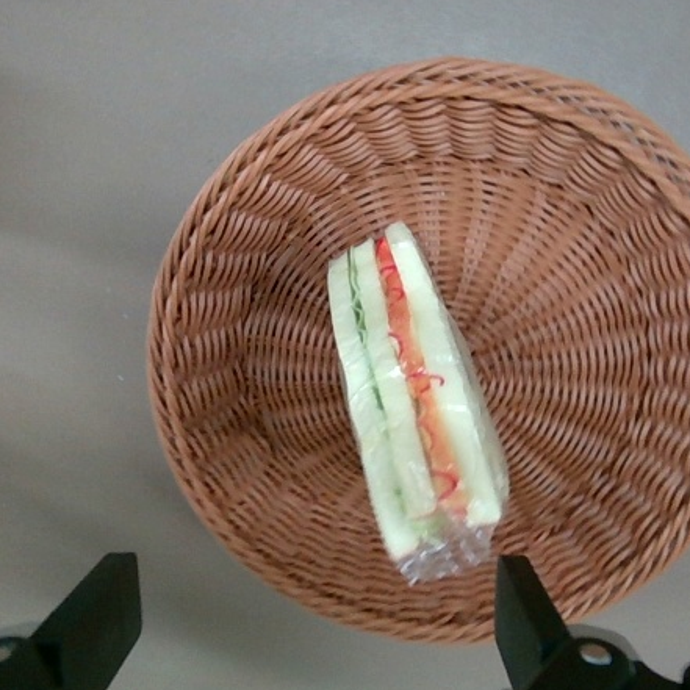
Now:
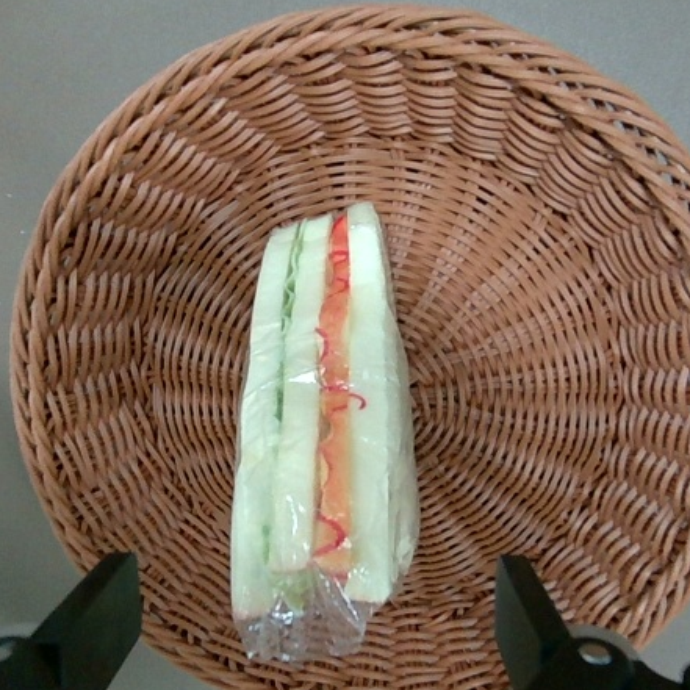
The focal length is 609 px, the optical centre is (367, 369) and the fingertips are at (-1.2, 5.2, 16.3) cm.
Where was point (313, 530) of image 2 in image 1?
[432, 482]
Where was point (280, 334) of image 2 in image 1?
[362, 344]
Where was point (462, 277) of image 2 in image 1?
[489, 258]
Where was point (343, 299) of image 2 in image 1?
[403, 305]
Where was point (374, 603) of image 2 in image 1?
[491, 523]
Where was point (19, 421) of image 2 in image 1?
[172, 464]
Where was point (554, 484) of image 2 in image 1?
[608, 404]
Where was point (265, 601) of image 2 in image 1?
[412, 542]
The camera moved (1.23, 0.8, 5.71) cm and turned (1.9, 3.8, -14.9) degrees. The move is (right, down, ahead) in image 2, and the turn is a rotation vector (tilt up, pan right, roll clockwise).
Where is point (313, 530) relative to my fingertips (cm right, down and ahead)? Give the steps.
Same point in image 1: (432, 482)
Lens distortion: small
Without the rotation = (432, 482) rotated by (-1.9, -3.8, 14.9) degrees = (358, 510)
Disparity in x = 358 - 313 = 45 px
Pixels from centre = 358 - 367 = -9 px
Depth = (focal length × move right - pixels from centre × move ahead) / disparity = (609 × 1.23 - (-9) × 5.71) / 45 = (749.07 - (-51.39)) / 45 = 800.46 / 45 = 17.8 cm
Right of the camera = (x - centre x) × depth / focal length = (313 - 367) × 17.8 / 609 = -1.6 cm
Down from the camera = (y - centre y) × depth / focal length = (530 - 369) × 17.8 / 609 = 4.7 cm
From the fingertips = (right, down, depth) - fingertips = (-1.6, 4.7, 17.8) - (-1.2, 5.2, 16.3) = (-0.4, -0.5, 1.5) cm
Would the fingertips close on that exact spot? no
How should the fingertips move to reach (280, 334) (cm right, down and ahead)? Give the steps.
Same point in image 1: (362, 344)
Lens distortion: small
Without the rotation = (362, 344) rotated by (-1.9, -3.8, 14.9) degrees = (326, 358)
Disparity in x = 326 - 280 = 46 px
Pixels from centre = 326 - 367 = -41 px
Depth = (focal length × move right - pixels from centre × move ahead) / disparity = (609 × 1.23 - (-41) × 5.71) / 46 = (749.07 - (-234.11)) / 46 = 983.18 / 46 = 21.4 cm
Right of the camera = (x - centre x) × depth / focal length = (280 - 367) × 21.4 / 609 = -3.1 cm
Down from the camera = (y - centre y) × depth / focal length = (334 - 369) × 21.4 / 609 = -1.2 cm
From the fingertips = (right, down, depth) - fingertips = (-3.1, -1.2, 21.4) - (-1.2, 5.2, 16.3) = (-1.9, -6.4, 5.1) cm
Would the fingertips close on that exact spot? no
